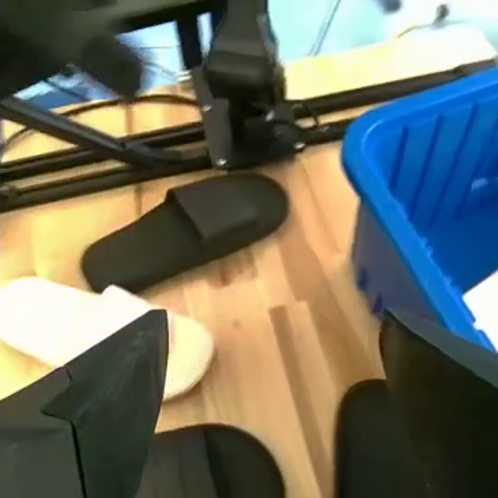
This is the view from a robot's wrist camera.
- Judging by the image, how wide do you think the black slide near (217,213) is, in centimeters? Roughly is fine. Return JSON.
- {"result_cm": 10}
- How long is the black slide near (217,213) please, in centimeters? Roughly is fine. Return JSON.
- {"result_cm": 26}
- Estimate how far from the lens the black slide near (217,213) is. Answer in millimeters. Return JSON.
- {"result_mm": 513}
